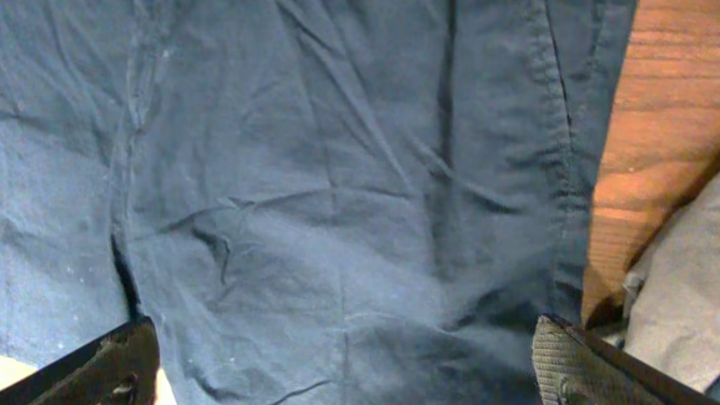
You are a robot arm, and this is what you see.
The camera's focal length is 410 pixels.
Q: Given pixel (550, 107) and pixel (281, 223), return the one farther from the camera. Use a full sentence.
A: Of pixel (550, 107) and pixel (281, 223), the camera is farther from pixel (281, 223).
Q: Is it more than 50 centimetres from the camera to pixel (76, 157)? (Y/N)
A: N
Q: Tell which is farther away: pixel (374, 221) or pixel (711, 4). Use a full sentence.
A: Of pixel (374, 221) and pixel (711, 4), the camera is farther from pixel (374, 221).
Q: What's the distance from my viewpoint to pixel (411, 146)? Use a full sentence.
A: The depth of pixel (411, 146) is 22.5 centimetres.
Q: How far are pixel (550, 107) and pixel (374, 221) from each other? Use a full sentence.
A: Pixel (550, 107) and pixel (374, 221) sit about 11.2 centimetres from each other.
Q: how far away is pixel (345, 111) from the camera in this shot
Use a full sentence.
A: The range from the camera to pixel (345, 111) is 22.5 centimetres.
